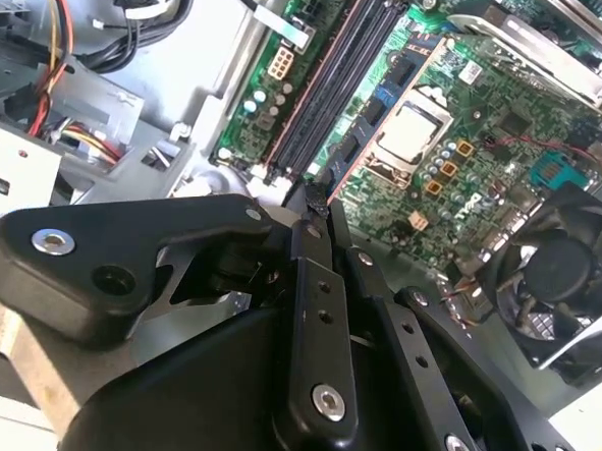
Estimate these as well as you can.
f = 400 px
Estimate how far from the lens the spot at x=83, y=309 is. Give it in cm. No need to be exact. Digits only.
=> 6
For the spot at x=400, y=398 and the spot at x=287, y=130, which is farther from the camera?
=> spot at x=287, y=130
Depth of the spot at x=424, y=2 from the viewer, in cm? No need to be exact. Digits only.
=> 26
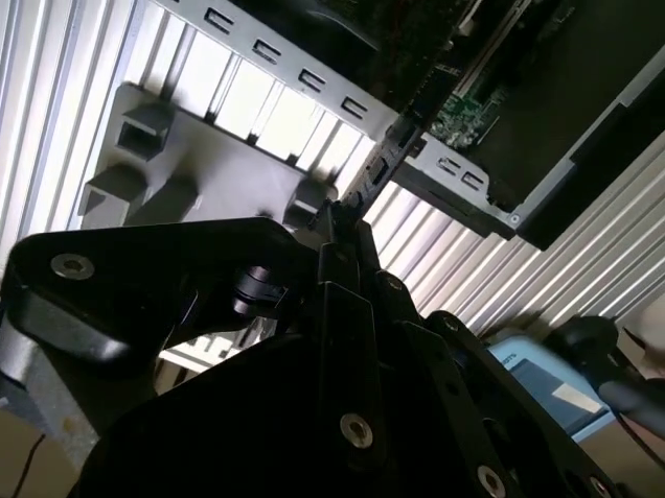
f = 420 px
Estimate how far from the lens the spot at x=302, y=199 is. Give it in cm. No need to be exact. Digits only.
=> 35
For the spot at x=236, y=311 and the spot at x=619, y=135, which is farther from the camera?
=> spot at x=619, y=135
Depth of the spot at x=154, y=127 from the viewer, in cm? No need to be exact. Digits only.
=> 32
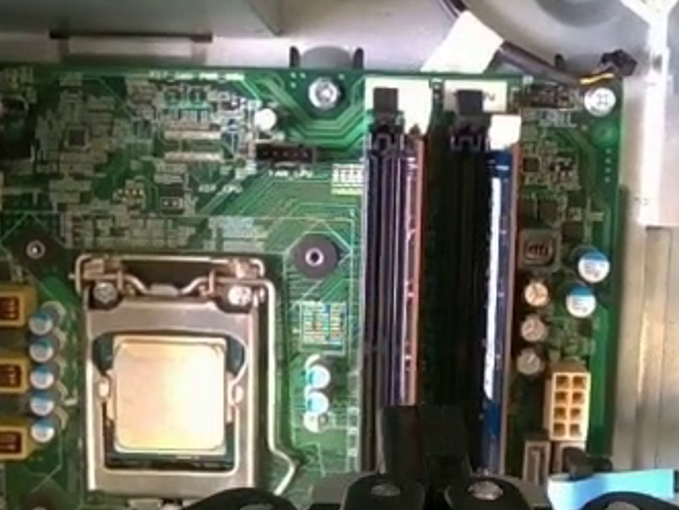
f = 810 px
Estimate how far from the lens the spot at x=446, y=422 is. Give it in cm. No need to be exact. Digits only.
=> 15
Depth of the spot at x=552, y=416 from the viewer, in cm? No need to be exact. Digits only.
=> 21
